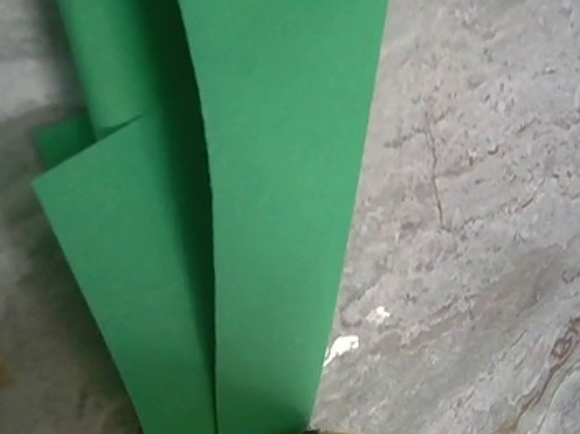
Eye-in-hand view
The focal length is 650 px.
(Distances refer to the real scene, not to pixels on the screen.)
Operator: How far does the spot at column 220, row 419 sit from the spot at column 290, row 259?
Robot: 22 millimetres
Operator: Any idea how far the spot at column 445, row 393 is from the spot at column 526, row 335?
1) 9 millimetres
2) 17 millimetres
3) 33 millimetres
4) 65 millimetres
Robot: 3
Operator: Looking at this photo, what's the depth of the spot at column 290, row 259?
1) 705 millimetres
2) 343 millimetres
3) 81 millimetres
4) 167 millimetres
Robot: 3
Operator: Along the viewing direction, how far away is the spot at column 220, row 419?
1) 80 millimetres
2) 114 millimetres
3) 234 millimetres
4) 163 millimetres
Robot: 1
